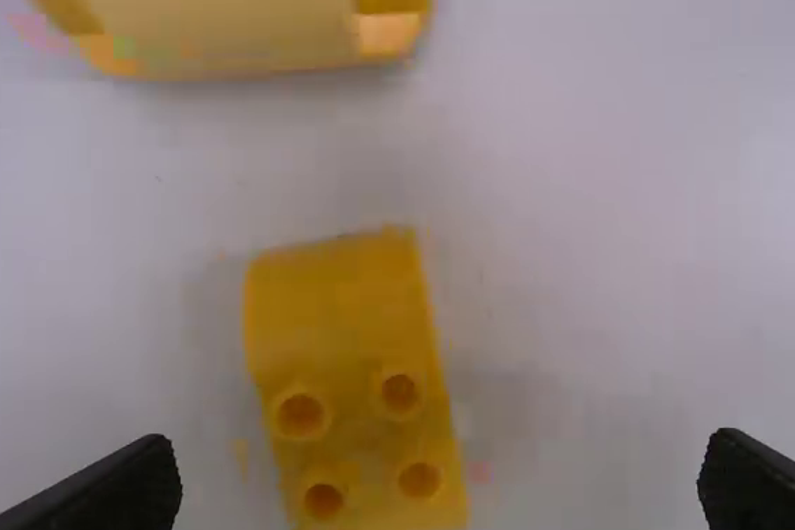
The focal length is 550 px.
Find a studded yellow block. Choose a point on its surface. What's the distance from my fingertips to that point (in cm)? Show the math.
Where the fingertips would meet: at (441, 463), depth ≈ 9.5 cm
Studded yellow block: at (338, 330), depth ≈ 8.8 cm
Forward = object depth - fingertip depth = 8.8 - 9.5 = -0.7 cm
Right of the fingertips ≈ -1.7 cm
Down from the fingertips ≈ -2.4 cm
Straight-line distance = √(forward² + right² + down²) = √((-0.7)² + (-1.7)² + (-2.4)²) = 3.0 cm
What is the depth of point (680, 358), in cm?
12.3
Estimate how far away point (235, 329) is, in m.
0.111
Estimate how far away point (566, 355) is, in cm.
11.9
